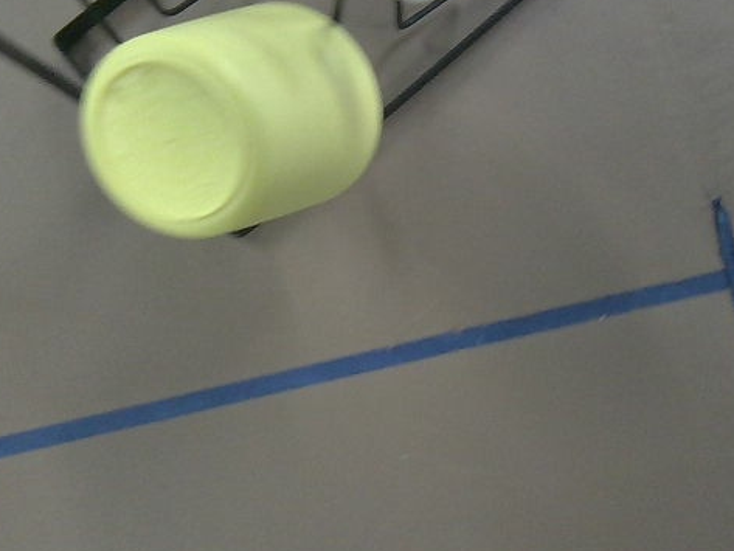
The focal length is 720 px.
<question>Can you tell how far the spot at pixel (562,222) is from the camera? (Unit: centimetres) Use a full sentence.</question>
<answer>From the viewpoint of this photo, the spot at pixel (562,222) is 34.5 centimetres away.</answer>
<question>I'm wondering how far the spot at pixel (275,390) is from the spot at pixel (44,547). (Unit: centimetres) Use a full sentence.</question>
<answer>From the spot at pixel (44,547) to the spot at pixel (275,390) it is 13.4 centimetres.</answer>
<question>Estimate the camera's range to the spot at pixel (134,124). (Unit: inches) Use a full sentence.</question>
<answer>The z-distance from the camera to the spot at pixel (134,124) is 8.5 inches.</answer>
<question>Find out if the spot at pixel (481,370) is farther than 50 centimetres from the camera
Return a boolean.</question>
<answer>false</answer>
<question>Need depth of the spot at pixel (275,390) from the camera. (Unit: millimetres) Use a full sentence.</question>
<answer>Measured from the camera, the spot at pixel (275,390) is 349 millimetres away.</answer>
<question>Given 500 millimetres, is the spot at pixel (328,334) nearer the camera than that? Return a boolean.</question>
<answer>true</answer>
